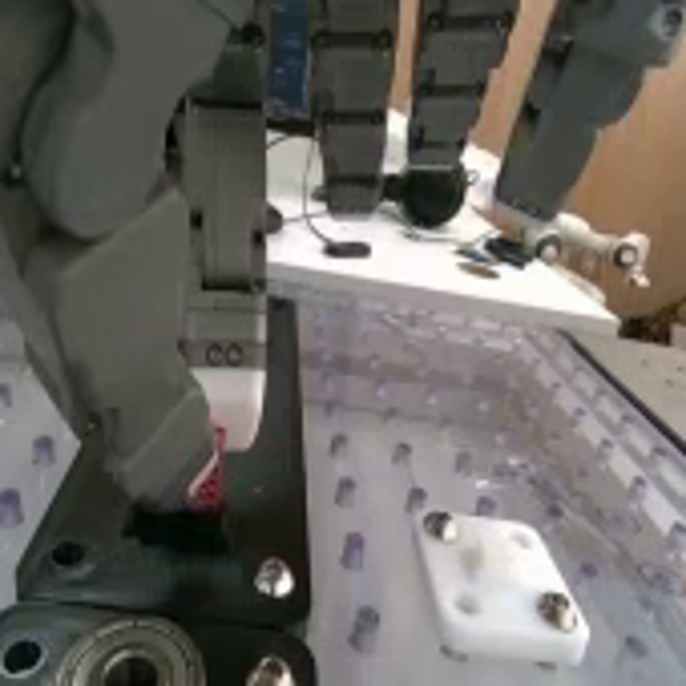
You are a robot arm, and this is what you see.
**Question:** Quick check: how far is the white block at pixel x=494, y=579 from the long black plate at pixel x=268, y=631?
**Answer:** 2.6 inches

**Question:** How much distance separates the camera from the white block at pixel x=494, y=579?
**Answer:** 6.0 inches

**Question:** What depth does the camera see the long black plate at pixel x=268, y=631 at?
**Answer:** 4.8 inches

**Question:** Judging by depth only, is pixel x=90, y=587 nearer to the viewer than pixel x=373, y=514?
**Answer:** Yes

